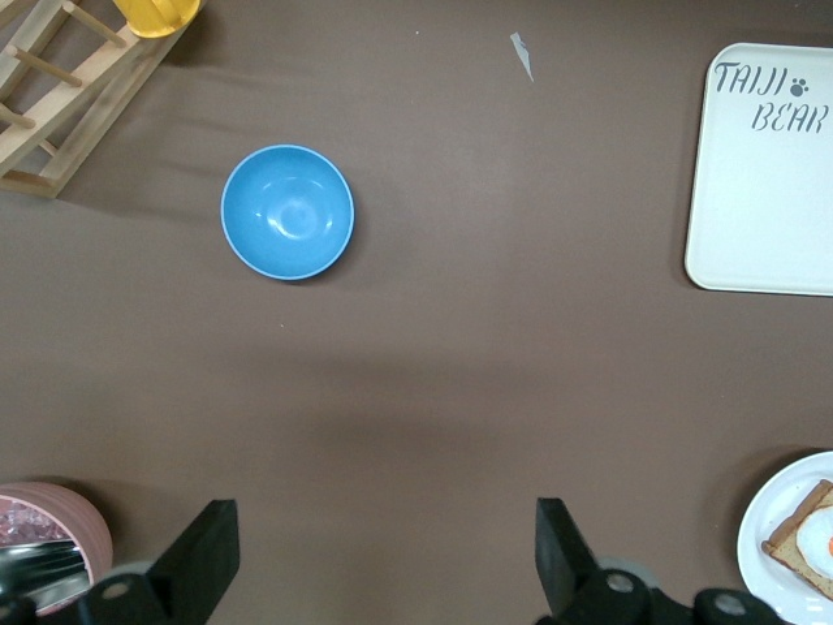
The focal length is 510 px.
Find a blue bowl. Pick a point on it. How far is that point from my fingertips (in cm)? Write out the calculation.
Where the fingertips would meet: pixel (388, 509), depth ≈ 16.4 cm
Blue bowl: pixel (288, 214), depth ≈ 54.6 cm
Ahead = object depth − fingertip depth = 54.6 − 16.4 = 38.2 cm
Right of the fingertips ≈ -13.3 cm
Down from the fingertips ≈ -17.5 cm
Distance = √(ahead² + right² + down²) = √(38.2² + (-13.3)² + (-17.5)²) = 44.1 cm
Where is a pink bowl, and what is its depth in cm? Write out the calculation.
Location: (61, 504)
Opposite edges: (24, 483), (111, 561)
Size in the image = √((111 − 24)² + (561 − 483)²) = 117 px
Physical size ≈ 12.8 cm
Depth = focal length × physical size / size in the image = 510 × 12.8 / 117 = 55.8 cm
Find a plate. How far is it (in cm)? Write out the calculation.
Location: (762, 195)
Opposite edges: (758, 290), (770, 45)
Size in the image = √((770 − 758)² + (290 − 45)²) = 245 px
Physical size ≈ 26.3 cm
Depth = focal length × physical size / size in the image = 510 × 26.3 / 245 = 54.7 cm
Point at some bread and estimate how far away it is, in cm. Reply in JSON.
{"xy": [782, 547], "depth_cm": 57.5}
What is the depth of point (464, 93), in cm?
54.2
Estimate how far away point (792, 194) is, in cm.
55.7
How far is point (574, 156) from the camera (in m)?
0.552
